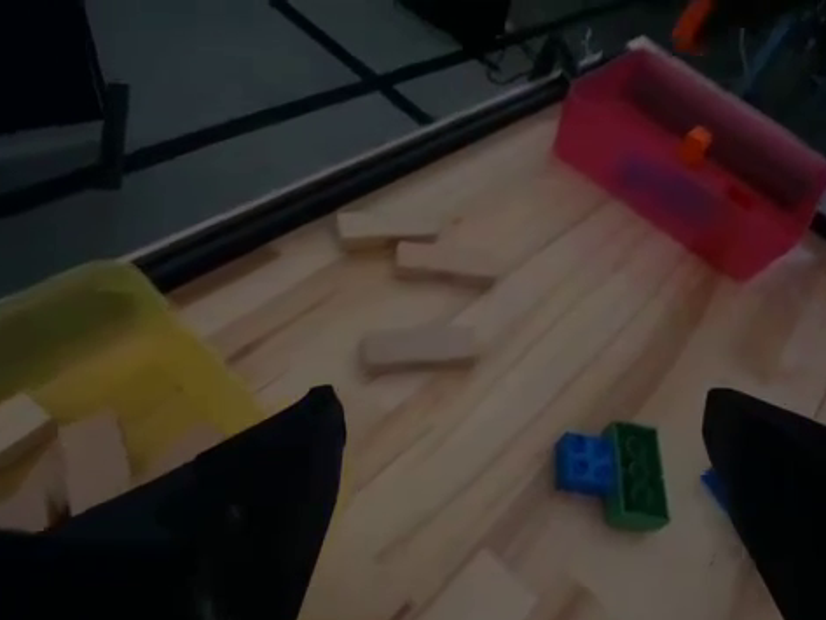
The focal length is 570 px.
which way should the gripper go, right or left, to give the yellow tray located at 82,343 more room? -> Right.
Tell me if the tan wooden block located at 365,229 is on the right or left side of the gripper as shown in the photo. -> Left.
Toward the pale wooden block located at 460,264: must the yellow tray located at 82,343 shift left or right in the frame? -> Right.
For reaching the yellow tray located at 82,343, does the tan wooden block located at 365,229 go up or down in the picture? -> Down.
